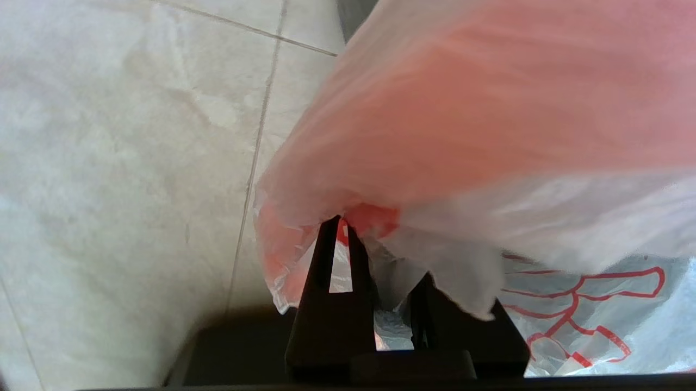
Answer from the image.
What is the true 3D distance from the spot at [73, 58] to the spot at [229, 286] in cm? 33.4cm
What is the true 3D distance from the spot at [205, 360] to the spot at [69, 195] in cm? 26.4cm
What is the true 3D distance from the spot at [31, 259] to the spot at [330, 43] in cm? 48.1cm
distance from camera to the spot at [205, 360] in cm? 46.5cm
